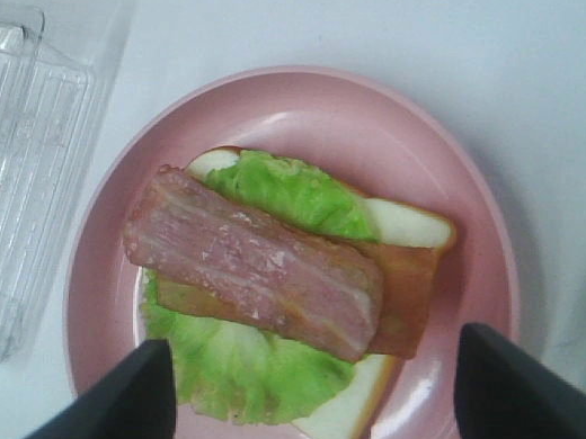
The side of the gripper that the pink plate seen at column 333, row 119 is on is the right.
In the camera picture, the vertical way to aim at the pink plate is up.
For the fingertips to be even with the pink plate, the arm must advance 154 millimeters.
